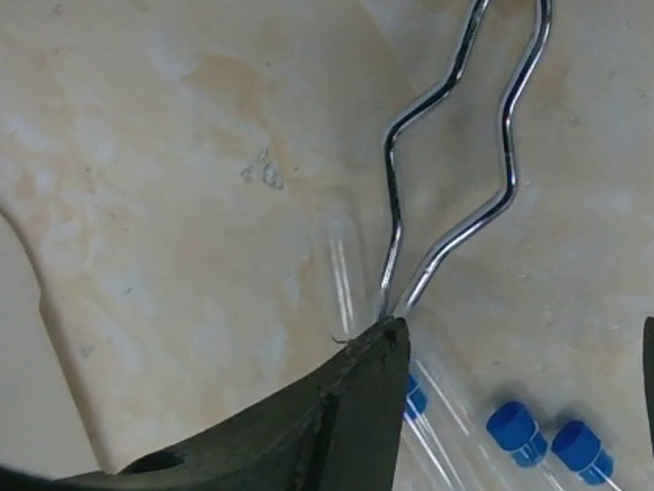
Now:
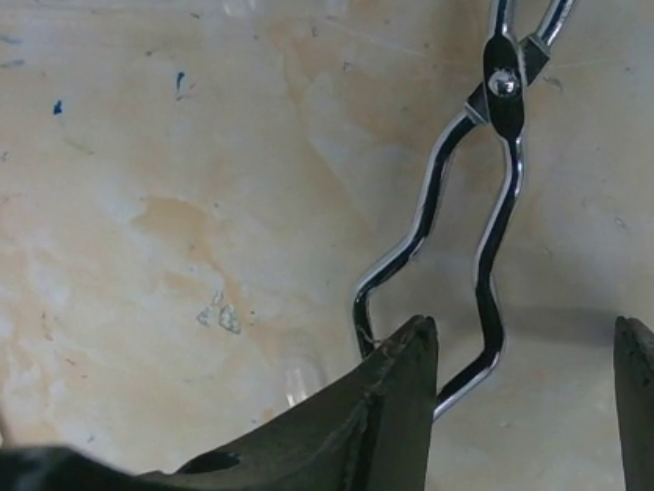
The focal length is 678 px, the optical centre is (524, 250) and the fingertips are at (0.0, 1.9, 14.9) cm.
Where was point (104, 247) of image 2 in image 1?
[153, 103]
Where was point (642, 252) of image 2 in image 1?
out of view
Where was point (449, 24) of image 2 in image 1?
out of view
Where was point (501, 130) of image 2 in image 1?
out of view
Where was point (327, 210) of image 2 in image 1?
[374, 72]
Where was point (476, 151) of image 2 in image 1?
[517, 21]
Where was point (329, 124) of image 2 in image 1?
out of view
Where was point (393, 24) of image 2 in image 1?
out of view
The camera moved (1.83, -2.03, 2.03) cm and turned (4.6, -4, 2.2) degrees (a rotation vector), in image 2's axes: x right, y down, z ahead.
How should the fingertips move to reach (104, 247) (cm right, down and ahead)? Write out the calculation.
Same point in image 1: (153, 103)
Lens distortion: small
Corrected for the turn = (153, 103) rotated by (-4.6, 4, -2.2) degrees = (213, 176)
Disparity in x = 213 - 104 = 109 px
Pixels from centre = 213 - 524 = -311 px
Depth = (focal length × move right - pixels from centre × move ahead) / disparity = (678 × 1.83 - (-311) × 2.03) / 109 = (1240.74 - (-631.33)) / 109 = 1872.07 / 109 = 17.2 cm
Right of the camera = (x - centre x) × depth / focal length = (104 - 524) × 17.2 / 678 = -10.7 cm
Down from the camera = (y - centre y) × depth / focal length = (247 - 250) × 17.2 / 678 = -0.1 cm
From the fingertips = (right, down, depth) - fingertips = (-10.7, -0.1, 17.2) - (0.0, 1.9, 14.9) = (-10.7, -2.0, 2.3) cm
If I closed now, would that point be between the fingertips? no
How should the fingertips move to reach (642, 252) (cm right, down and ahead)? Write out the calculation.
Same point in image 1: out of view, so can't triangulate
Depth by eye ≈ 14.5 cm
Right of the camera = (x - centre x) × depth / focal length = (642 - 524) × 14.5 / 678 = 2.5 cm
Down from the camera = (y - centre y) × depth / focal length = (252 - 250) × 14.5 / 678 = 0.0 cm
From the fingertips = (right, down, depth) - fingertips = (2.5, 0.0, 14.5) - (0.0, 1.9, 14.9) = (2.5, -1.9, -0.4) cm
If I closed now, would that point be between the fingertips? maybe
